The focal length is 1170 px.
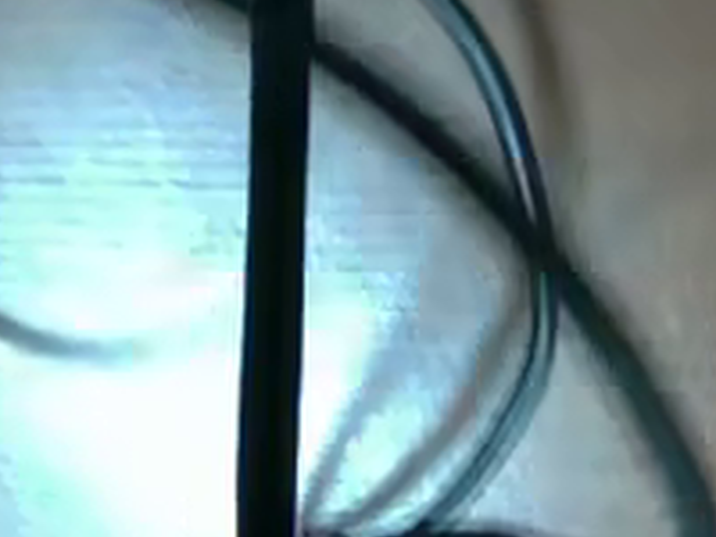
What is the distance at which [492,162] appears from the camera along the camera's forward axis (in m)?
0.197

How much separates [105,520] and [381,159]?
3.69 inches

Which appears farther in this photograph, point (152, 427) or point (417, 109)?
point (152, 427)

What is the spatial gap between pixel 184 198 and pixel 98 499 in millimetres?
68

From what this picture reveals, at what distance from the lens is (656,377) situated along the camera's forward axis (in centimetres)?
21.4

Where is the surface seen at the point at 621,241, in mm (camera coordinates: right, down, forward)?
(44, -5, 203)

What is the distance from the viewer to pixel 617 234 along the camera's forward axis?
0.664ft

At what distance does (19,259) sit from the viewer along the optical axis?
0.207 m

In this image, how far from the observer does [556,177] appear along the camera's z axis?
0.650 ft

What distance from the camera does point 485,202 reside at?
20.0 cm

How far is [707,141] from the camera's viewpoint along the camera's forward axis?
195 mm

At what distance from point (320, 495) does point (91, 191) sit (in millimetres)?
74

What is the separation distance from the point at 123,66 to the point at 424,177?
5.4 cm

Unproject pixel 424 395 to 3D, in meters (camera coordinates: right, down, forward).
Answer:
(0.011, 0.023, 0.216)

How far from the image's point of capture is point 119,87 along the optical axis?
0.193 m
